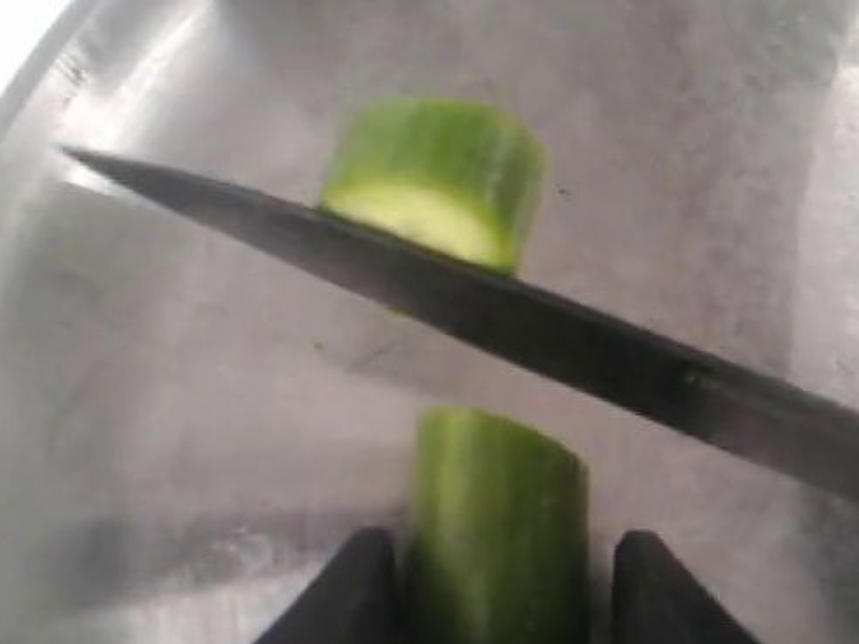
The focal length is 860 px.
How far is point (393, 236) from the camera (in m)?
0.12
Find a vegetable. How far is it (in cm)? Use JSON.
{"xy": [498, 554], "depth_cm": 10.4}
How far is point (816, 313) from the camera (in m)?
0.15
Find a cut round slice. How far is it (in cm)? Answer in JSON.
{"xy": [444, 173], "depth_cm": 11.6}
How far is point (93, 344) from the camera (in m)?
0.12
